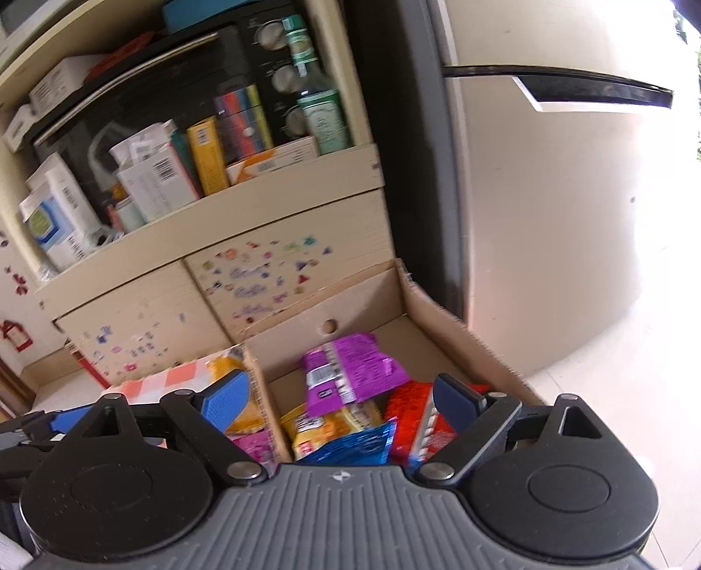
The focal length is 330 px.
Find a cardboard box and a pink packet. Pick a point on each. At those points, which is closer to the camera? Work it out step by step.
Cardboard box: at (298, 151), depth: about 37.0 cm
Pink packet: at (346, 371), depth: about 29.0 cm
Depths: 29.0 < 37.0
Answer: pink packet
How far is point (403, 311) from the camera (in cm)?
39.4
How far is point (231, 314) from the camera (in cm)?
44.1
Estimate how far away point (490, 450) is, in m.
0.066
